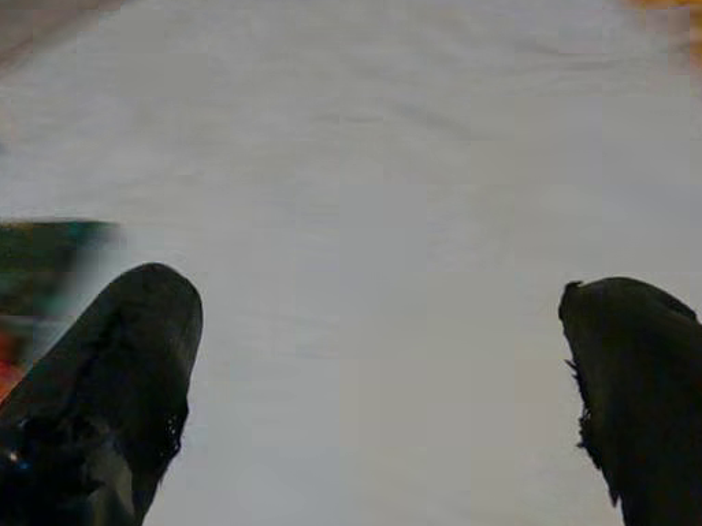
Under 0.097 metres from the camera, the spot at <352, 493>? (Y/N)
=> N
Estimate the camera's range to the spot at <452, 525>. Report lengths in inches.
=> Roughly 9.0 inches
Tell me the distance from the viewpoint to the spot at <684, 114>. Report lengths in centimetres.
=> Roughly 45.2 centimetres
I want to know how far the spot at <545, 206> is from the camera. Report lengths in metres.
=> Roughly 0.377 metres
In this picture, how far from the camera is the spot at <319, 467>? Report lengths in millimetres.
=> Roughly 249 millimetres
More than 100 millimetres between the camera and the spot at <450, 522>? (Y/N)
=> Y
